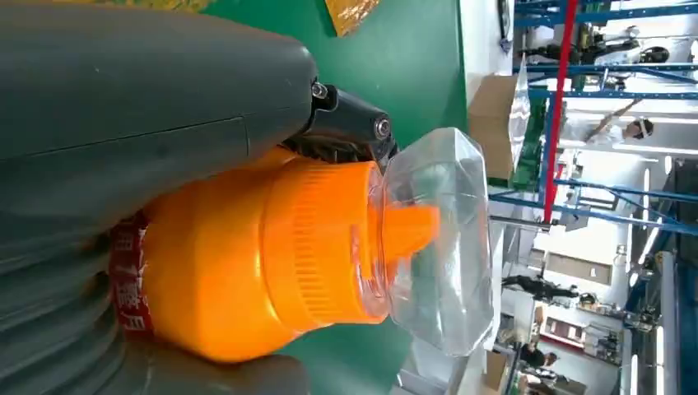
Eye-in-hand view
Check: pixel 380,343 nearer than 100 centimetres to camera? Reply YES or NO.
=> YES
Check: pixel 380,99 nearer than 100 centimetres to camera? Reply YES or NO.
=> YES
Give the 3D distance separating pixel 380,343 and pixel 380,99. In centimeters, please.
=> ~40.9 centimetres
